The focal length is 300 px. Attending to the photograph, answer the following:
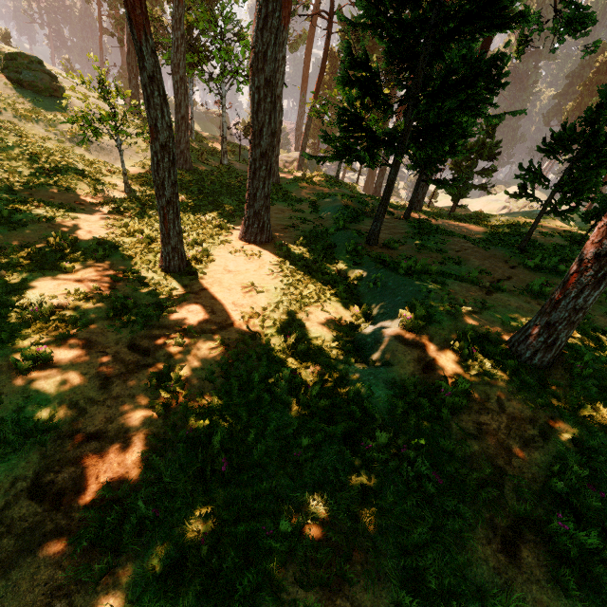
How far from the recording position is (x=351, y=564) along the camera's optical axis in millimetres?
3824

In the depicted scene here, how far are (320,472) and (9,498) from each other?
4.21m

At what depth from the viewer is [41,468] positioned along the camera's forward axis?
4340mm

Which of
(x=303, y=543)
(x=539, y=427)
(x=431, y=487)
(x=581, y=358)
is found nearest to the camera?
(x=303, y=543)

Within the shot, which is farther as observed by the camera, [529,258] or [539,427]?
[529,258]

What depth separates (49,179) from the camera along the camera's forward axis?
46.6ft

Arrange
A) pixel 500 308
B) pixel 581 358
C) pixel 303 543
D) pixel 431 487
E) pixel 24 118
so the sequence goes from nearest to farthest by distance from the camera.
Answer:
pixel 303 543 < pixel 431 487 < pixel 581 358 < pixel 500 308 < pixel 24 118

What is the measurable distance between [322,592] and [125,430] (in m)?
3.68

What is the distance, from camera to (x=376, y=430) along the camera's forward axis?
485 cm

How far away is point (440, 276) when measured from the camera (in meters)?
9.99

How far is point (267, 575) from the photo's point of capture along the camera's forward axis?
3611 mm

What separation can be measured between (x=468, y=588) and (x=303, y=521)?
2057mm

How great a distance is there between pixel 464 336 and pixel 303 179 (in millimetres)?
19477

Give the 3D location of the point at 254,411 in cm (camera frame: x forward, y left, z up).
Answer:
(539, 87, -191)

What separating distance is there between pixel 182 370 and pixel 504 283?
10.6 meters

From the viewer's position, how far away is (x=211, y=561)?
363 cm

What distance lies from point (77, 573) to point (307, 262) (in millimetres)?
9564

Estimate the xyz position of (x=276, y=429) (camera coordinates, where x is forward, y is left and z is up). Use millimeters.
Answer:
(5246, 467, -2172)

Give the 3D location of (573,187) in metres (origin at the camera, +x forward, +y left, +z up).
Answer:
(10.83, -9.63, 4.15)

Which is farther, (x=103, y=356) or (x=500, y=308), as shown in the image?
(x=500, y=308)

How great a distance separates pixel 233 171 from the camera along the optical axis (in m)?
24.2

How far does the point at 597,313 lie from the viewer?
936 centimetres

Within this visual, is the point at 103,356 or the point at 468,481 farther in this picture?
the point at 103,356
